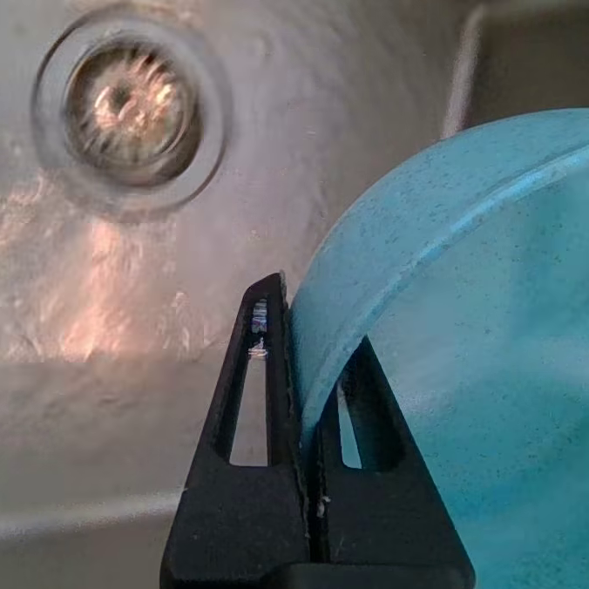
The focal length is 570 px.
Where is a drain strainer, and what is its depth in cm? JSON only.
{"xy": [129, 110], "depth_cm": 32.8}
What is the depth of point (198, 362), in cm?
39.9
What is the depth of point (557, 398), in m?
0.176
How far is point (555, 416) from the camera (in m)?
0.177
